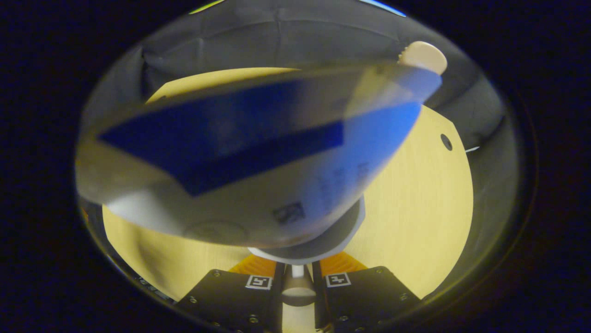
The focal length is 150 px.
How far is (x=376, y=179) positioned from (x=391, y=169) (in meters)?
0.036

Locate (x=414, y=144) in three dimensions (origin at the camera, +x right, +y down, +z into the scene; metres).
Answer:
(0.233, -0.057, 0.221)

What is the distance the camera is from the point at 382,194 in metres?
0.186

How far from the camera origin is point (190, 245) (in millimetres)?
146

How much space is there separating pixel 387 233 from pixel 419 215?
0.077 m

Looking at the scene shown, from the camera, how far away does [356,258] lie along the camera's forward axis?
152 mm

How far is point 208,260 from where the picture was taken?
0.465 ft

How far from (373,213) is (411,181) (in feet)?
0.329

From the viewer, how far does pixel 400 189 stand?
0.618 feet

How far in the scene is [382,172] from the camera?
199mm

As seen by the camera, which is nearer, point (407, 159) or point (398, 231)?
point (398, 231)

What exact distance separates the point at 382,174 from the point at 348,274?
0.589 feet

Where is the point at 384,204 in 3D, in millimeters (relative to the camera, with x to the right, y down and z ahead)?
(125, 54, 180)

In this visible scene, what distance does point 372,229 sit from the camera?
6.59 inches

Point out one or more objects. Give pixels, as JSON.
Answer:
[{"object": "toothpaste tube", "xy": [258, 157]}, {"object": "cup handle", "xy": [298, 291]}, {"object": "toothbrush", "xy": [422, 52]}]

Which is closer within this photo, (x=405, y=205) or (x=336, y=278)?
(x=336, y=278)

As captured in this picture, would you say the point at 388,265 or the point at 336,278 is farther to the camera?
the point at 388,265

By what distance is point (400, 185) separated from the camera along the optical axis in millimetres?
191
